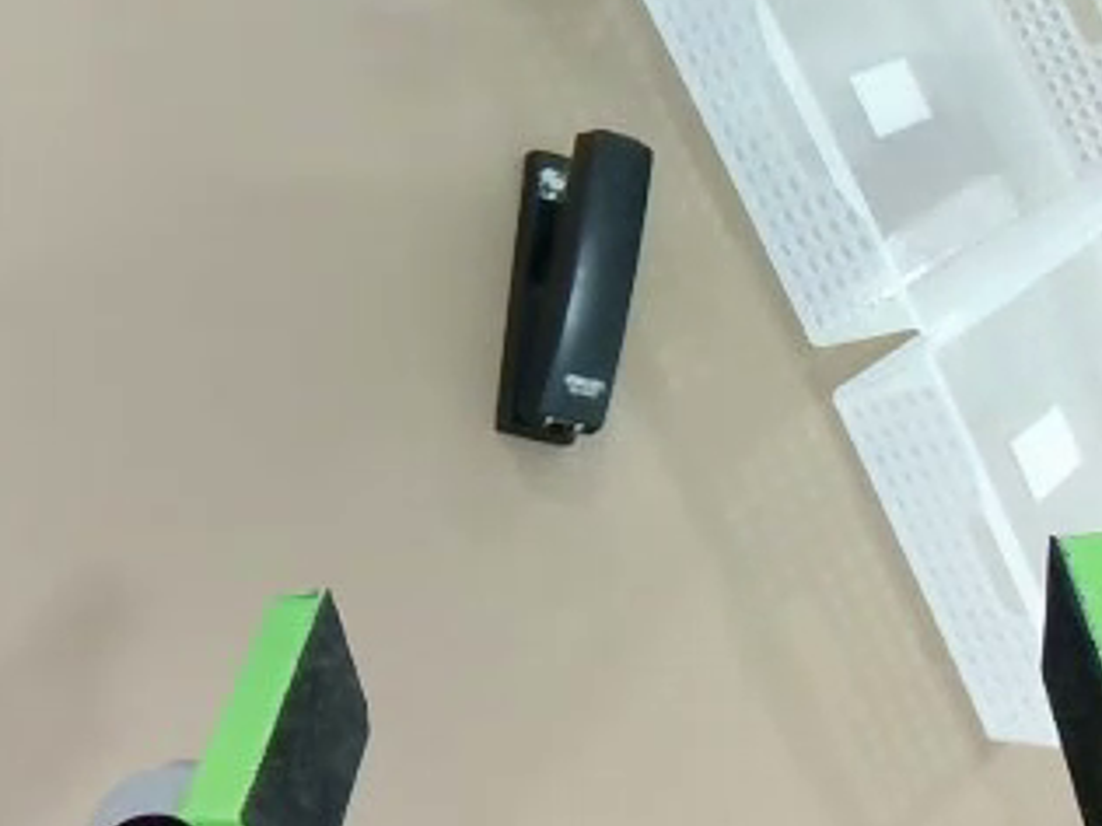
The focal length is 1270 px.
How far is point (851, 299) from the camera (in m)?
0.539
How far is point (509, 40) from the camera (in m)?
0.535
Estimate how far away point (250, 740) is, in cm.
11.5
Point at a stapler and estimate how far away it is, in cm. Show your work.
Position in the image: (571, 281)
Edges: (556, 441), (591, 131)
Size in pixels = sqrt((591 - 556)^2 + (441 - 131)^2) = 312 px
Real size: about 11.7 cm
Depth = focal length * real size / size in pixels = 1270 * 11.7 / 312 = 47.6 cm
